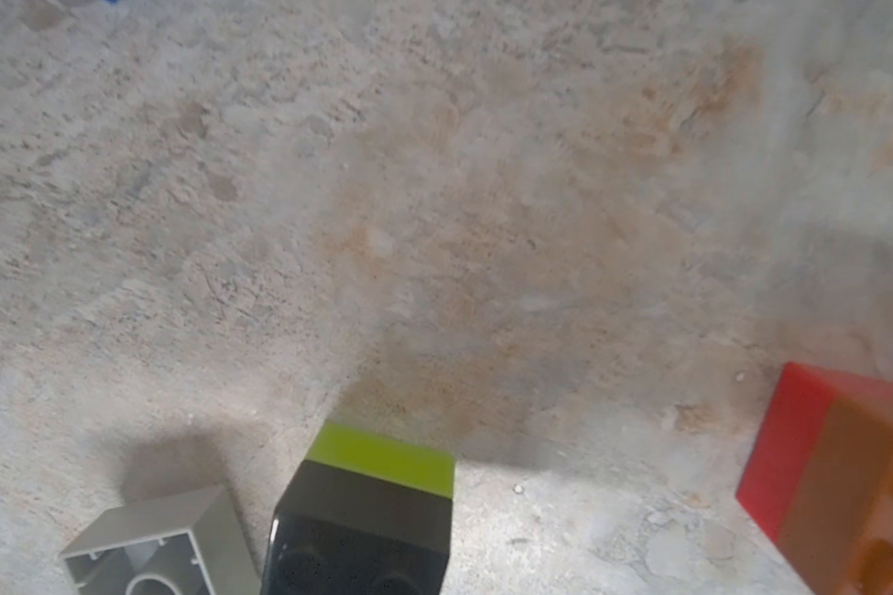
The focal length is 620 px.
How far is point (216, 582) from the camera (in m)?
0.139
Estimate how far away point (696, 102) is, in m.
0.122
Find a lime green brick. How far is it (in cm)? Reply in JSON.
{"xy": [353, 449], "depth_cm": 13.5}
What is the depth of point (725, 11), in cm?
11.8
